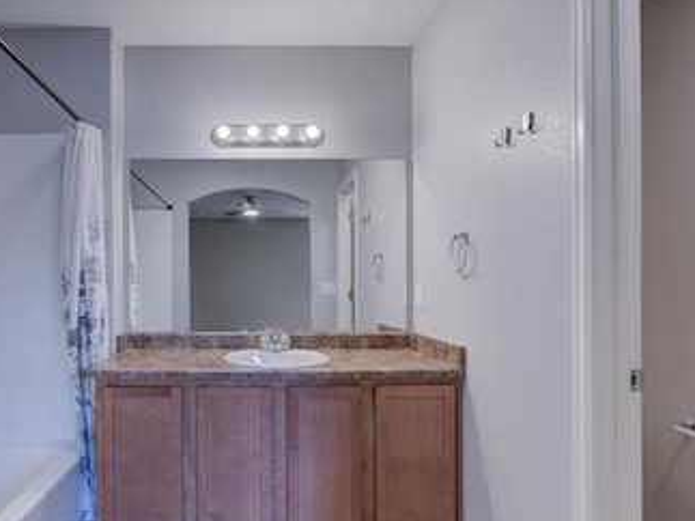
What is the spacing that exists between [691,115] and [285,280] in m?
1.94

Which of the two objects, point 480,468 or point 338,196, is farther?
point 338,196

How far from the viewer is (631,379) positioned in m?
1.48

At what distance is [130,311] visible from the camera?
8.78 ft

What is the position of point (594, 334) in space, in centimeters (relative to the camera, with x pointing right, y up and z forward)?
(62, -20, 148)

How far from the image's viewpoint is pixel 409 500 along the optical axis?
2329mm

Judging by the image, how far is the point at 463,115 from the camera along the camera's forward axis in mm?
2355

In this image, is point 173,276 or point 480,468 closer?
point 480,468

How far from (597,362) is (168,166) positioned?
2.25m

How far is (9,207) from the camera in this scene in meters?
2.42

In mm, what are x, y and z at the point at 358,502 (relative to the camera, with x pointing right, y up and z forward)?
(22, -1071, 2286)

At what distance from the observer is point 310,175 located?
2929mm

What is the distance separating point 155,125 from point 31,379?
1500mm

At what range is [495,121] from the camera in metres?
2.05

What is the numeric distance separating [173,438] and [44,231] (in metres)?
1.26

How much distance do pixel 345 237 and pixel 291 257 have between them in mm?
320

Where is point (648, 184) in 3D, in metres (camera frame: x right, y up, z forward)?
(1.29, 0.33, 2.57)

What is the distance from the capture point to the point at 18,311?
2409 mm

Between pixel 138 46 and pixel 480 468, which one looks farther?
pixel 138 46

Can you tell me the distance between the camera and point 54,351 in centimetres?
243

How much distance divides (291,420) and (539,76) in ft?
5.29
